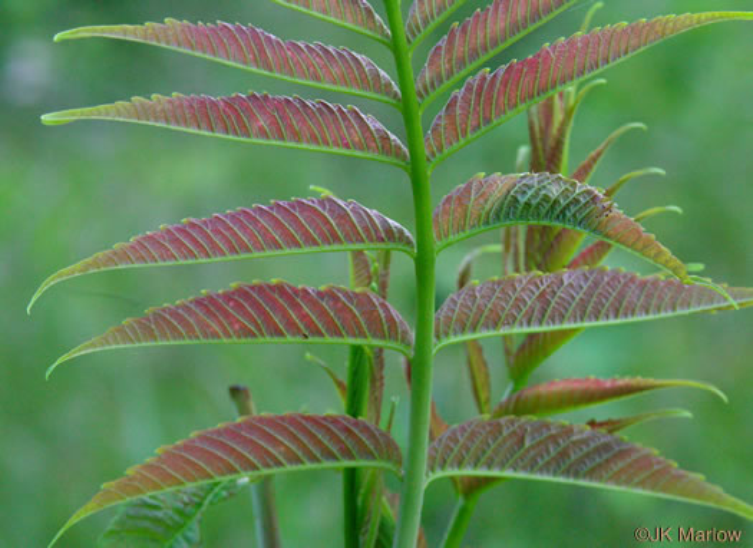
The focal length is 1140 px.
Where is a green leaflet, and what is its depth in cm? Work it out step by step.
Pixel: (253, 237)
Edge pixels: (43, 283), (396, 223)
Size in pixels = sqrt((396 - 43)^2 + (283 - 223)^2) = 358 px
Physical size: about 7.0 cm
Distance = focal length * physical size / size in pixels = 1140 * 7.0 / 358 = 22.3 cm
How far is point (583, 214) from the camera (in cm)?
21.3
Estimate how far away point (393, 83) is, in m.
0.24
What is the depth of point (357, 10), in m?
0.23
